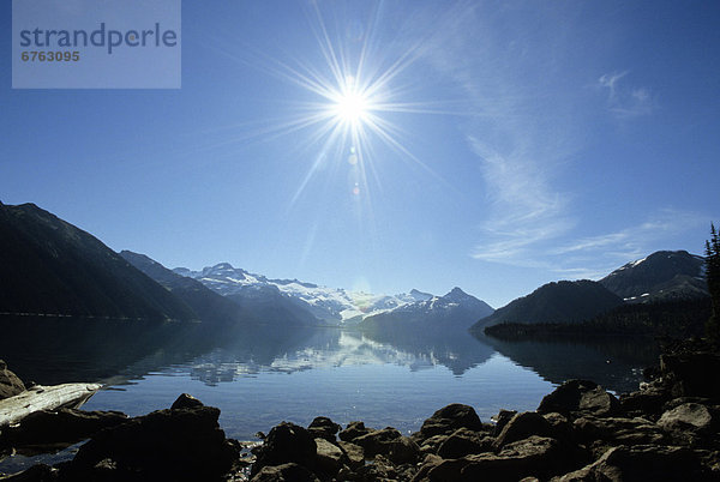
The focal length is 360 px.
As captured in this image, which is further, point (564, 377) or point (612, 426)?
point (564, 377)

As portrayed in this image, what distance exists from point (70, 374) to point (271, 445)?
144 feet

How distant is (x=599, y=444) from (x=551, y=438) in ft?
6.72

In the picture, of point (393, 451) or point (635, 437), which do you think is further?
point (393, 451)

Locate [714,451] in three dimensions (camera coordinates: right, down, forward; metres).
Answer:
(12.94, 7.68, 13.25)

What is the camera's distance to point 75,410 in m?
25.5

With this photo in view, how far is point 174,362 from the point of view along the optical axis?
71062mm

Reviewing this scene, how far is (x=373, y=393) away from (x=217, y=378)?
960 inches

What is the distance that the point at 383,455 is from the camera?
2556 centimetres

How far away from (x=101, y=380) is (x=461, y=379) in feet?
186

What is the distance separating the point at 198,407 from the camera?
22.6 meters

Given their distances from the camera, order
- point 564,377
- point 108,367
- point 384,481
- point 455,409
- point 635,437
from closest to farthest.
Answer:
point 635,437
point 384,481
point 455,409
point 108,367
point 564,377

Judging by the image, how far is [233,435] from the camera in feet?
93.3

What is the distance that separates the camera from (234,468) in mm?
21828

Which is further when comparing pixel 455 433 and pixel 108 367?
pixel 108 367

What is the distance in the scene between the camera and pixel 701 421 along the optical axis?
53.9ft

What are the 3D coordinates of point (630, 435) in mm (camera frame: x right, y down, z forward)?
(12211, 8800, 16391)

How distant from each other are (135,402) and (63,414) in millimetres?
13108

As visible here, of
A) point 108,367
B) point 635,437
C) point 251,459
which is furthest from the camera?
point 108,367

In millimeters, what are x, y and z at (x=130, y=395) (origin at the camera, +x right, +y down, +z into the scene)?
(-25129, 16862, 39719)

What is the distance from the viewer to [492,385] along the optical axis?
60156mm

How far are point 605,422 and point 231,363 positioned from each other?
72019mm

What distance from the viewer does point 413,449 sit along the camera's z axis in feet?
80.6
